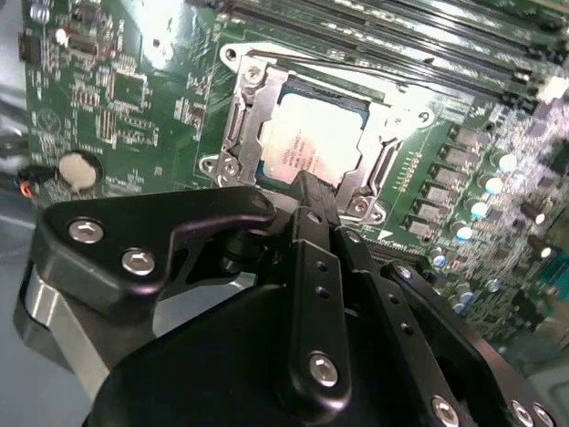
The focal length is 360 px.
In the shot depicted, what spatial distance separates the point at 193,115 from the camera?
0.180m

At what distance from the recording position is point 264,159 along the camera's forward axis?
18.1 centimetres

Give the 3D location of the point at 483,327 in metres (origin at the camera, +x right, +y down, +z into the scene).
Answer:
(0.128, 0.073, 0.231)

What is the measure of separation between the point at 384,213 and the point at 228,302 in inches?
5.32

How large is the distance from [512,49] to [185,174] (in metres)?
0.166

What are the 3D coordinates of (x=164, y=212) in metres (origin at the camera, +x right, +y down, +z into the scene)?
(-0.030, 0.000, 0.090)

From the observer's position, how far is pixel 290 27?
157 mm

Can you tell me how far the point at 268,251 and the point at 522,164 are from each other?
0.476 feet

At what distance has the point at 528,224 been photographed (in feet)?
0.640

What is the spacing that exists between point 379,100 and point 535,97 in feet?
0.211

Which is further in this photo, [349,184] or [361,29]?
[349,184]

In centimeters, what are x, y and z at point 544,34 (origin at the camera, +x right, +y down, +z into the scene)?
(10.9, -7.5, 14.9)

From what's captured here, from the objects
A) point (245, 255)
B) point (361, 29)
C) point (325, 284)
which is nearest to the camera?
point (325, 284)

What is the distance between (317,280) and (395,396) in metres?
0.030

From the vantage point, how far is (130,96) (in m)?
0.178

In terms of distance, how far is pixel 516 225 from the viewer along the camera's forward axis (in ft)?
0.637

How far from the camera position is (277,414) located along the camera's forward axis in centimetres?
6.1

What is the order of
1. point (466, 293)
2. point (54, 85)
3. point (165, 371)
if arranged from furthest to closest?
1. point (466, 293)
2. point (54, 85)
3. point (165, 371)

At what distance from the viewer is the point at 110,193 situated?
0.672ft

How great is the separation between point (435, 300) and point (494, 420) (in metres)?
0.038

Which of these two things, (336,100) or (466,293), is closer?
(336,100)

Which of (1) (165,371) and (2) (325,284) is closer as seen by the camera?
(1) (165,371)

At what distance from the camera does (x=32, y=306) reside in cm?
7.4
